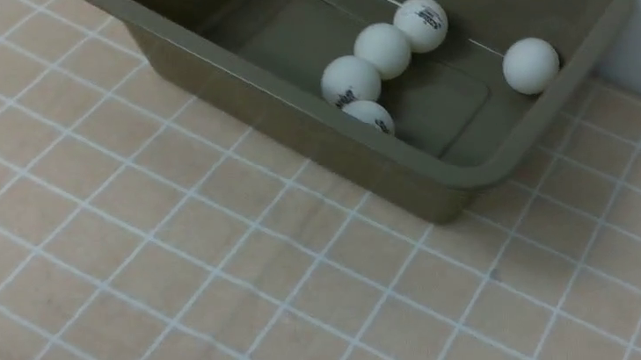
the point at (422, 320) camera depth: 46 cm
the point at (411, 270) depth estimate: 48 cm
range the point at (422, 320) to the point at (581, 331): 10 cm
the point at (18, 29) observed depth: 61 cm
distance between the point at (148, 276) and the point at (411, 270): 15 cm
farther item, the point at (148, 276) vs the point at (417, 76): The point at (417, 76)
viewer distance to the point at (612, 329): 46 cm
